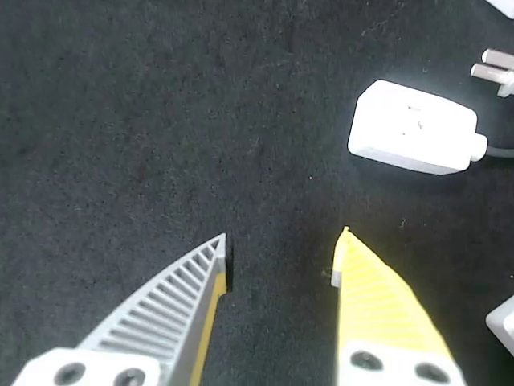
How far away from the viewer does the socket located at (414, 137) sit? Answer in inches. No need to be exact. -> Approximately 6 inches.
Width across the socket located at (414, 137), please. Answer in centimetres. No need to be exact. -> Approximately 3 centimetres.
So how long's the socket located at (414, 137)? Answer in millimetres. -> Roughly 64 millimetres.
